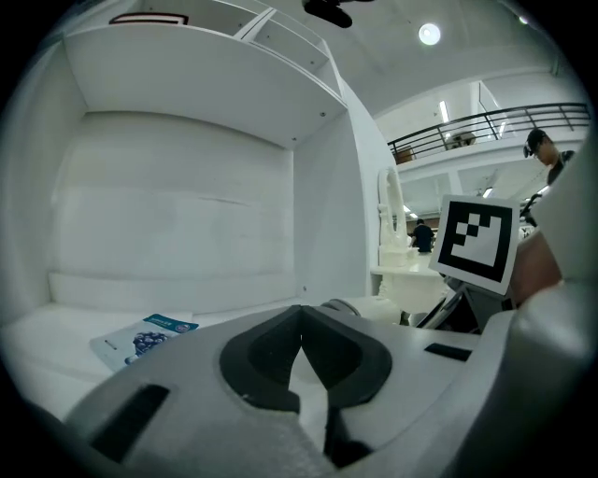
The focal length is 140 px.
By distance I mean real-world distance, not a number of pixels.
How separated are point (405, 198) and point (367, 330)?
17.707 feet

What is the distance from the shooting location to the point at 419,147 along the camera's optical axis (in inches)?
97.23

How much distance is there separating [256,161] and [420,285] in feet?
3.21

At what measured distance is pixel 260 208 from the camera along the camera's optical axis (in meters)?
0.39

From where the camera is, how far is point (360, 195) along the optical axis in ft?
0.88

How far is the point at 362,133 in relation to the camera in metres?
0.90

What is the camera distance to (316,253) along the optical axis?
0.37 metres

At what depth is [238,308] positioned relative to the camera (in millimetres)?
326

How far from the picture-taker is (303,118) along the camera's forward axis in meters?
0.31

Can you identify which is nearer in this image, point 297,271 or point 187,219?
point 187,219

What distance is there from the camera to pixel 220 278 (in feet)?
1.01

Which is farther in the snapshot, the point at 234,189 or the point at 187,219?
the point at 234,189

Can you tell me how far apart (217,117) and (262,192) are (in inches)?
9.81

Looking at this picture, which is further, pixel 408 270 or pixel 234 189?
pixel 408 270

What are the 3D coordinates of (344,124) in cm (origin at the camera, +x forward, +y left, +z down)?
(28.8, -11.2, -28.7)

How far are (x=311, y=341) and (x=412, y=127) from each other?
5971mm

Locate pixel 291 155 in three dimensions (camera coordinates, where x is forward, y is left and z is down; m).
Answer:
(0.464, 0.031, -0.301)
